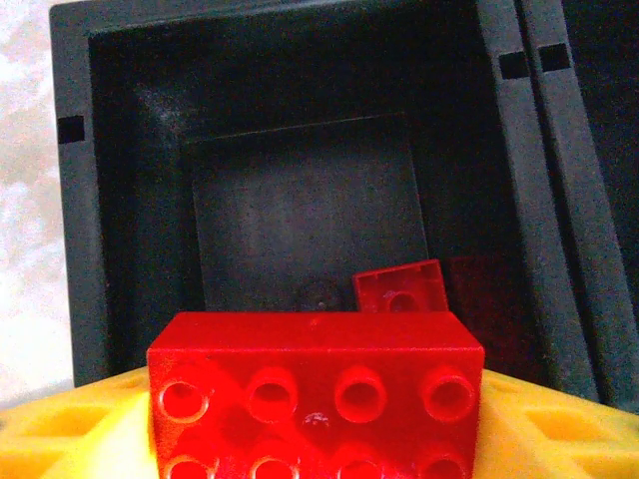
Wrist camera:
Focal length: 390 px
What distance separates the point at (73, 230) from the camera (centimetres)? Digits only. 9.5
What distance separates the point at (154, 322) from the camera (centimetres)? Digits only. 11.8
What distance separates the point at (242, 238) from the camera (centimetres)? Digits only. 17.2
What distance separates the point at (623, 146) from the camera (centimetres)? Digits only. 17.1
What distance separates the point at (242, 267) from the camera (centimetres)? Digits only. 17.0
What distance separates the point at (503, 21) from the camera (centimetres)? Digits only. 9.9
